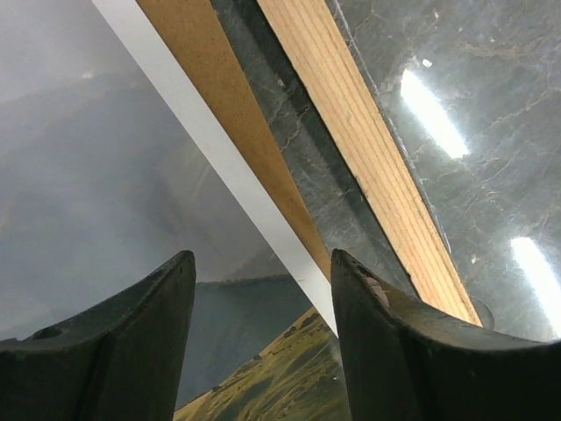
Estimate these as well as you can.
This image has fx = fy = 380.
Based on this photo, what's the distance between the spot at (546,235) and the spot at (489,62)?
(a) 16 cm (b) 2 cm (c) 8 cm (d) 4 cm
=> (c) 8 cm
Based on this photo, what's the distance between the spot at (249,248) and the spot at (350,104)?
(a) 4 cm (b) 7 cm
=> (b) 7 cm
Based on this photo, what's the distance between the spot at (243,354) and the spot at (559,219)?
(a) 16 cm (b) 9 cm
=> (a) 16 cm
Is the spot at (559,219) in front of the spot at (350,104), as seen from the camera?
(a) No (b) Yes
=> (a) No
